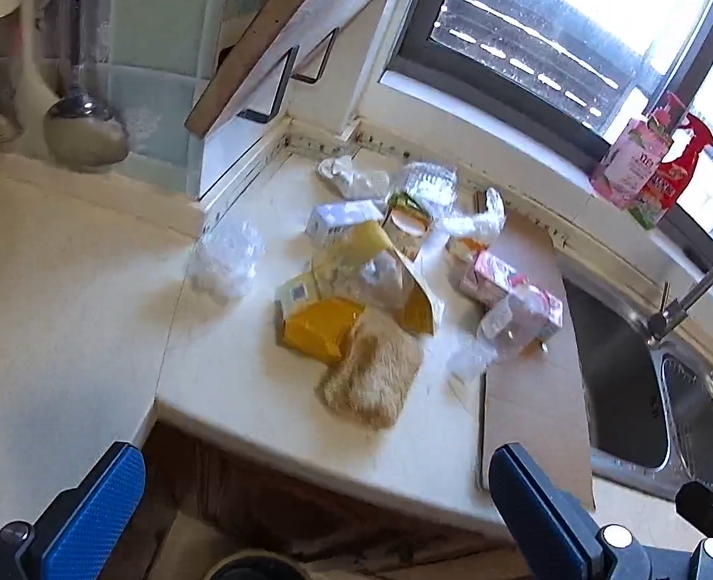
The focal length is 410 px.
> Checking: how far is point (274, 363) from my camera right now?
0.355 metres.
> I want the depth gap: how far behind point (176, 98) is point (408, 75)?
0.385 metres.
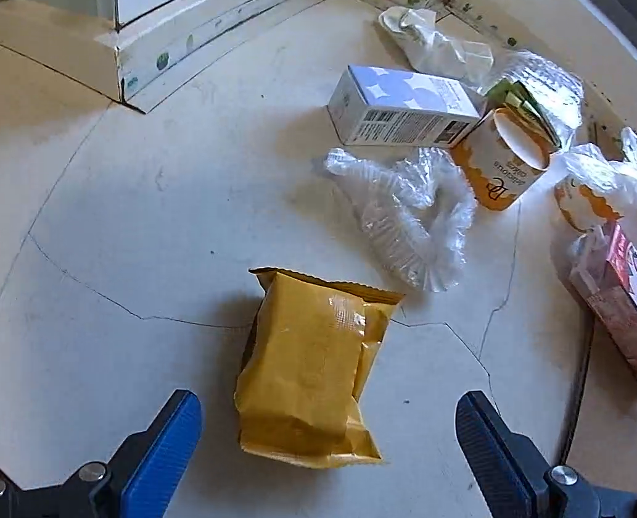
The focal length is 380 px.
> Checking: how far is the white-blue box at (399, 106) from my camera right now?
0.193 metres.
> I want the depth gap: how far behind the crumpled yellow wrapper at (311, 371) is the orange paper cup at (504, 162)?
0.070 metres.
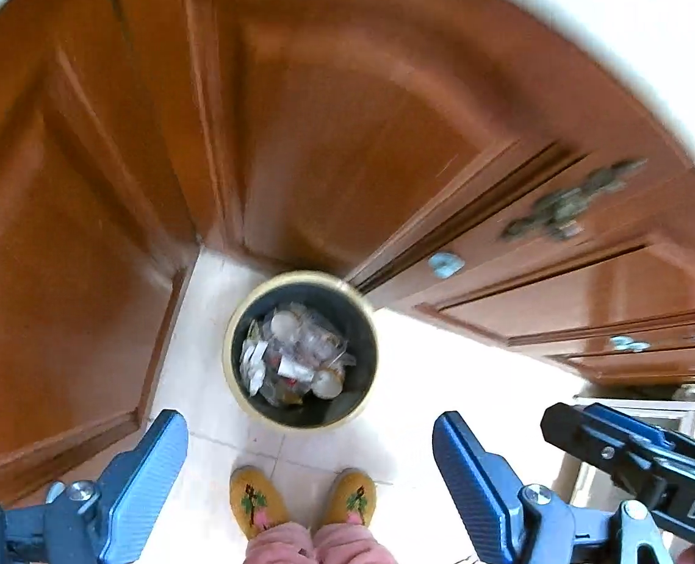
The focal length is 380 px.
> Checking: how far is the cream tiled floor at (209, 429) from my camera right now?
0.680 metres.
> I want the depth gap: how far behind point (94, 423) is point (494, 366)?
0.530 metres.
